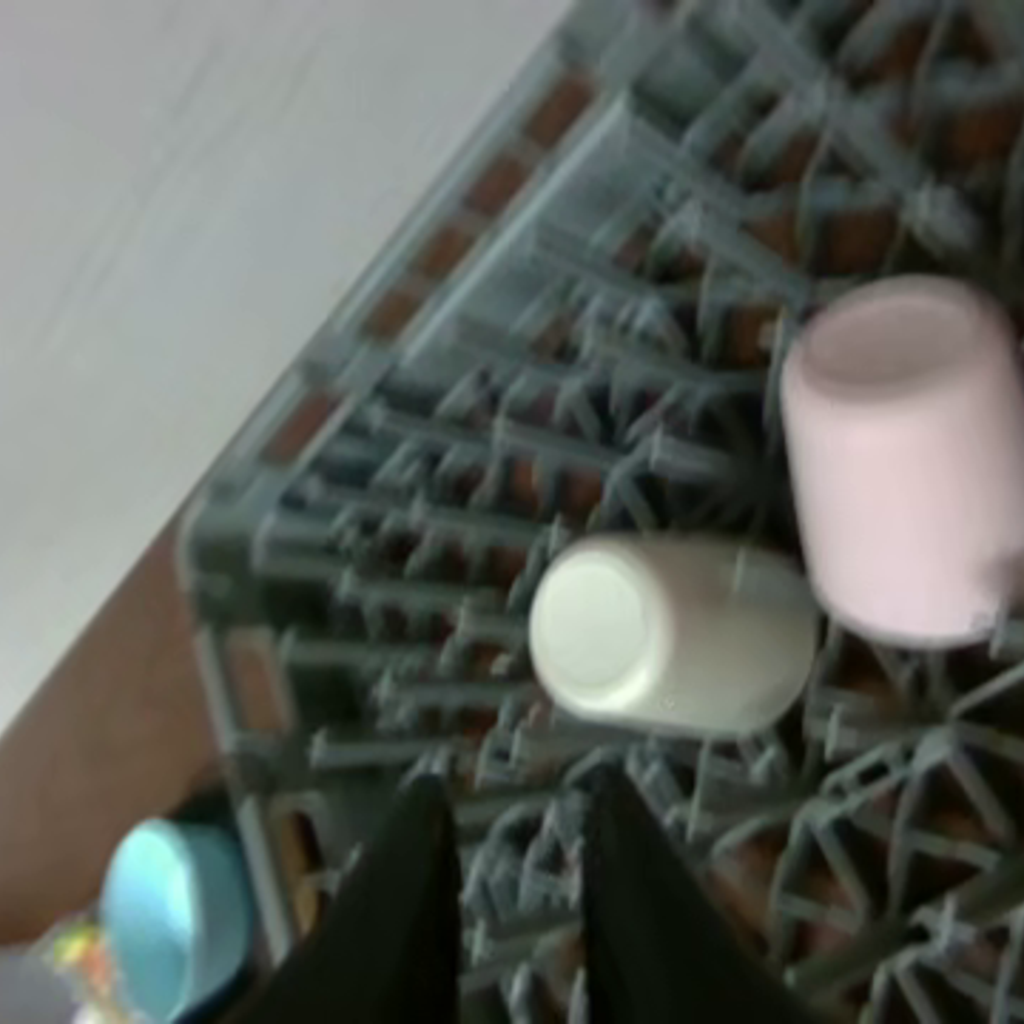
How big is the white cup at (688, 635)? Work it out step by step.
Real size ≈ 10.3 cm
Edges: (530, 630), (814, 640)
Size in pixels = √((814 − 530)² + (640 − 630)²) = 284 px
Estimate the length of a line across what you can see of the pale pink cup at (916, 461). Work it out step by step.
Real size ≈ 10.6 cm
Edges: (873, 286), (963, 645)
Size in pixels = √((963 − 873)² + (645 − 286)²) = 370 px
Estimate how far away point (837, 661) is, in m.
0.342
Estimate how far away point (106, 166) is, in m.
0.472
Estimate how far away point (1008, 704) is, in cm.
30.1
